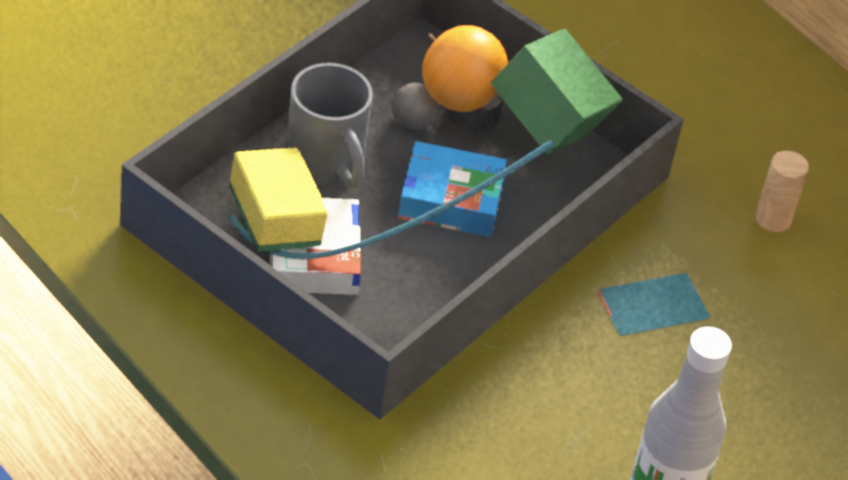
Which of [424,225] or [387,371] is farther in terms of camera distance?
[424,225]

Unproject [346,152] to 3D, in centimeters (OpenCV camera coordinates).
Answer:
(-6.8, -7.7, 221.7)

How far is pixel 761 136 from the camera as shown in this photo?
2.350 meters

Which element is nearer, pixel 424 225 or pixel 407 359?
pixel 407 359

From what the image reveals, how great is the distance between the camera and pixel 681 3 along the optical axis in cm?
246.4

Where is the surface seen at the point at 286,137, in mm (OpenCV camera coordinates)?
(-124, -92, 2276)

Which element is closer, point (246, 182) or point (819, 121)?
point (246, 182)

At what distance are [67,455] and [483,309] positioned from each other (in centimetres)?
98.1

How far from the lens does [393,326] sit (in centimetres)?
213.9

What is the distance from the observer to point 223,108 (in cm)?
220.2

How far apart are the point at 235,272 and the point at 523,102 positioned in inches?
12.23

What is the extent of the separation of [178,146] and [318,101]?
0.487 ft

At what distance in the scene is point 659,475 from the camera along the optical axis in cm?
193.7

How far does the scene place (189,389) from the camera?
2.072 meters

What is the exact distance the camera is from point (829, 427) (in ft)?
6.958

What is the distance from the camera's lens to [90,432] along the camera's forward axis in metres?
2.986

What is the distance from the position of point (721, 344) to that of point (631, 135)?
1.530 feet

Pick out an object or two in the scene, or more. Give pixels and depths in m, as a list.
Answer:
- box (449,181): 2.221 m
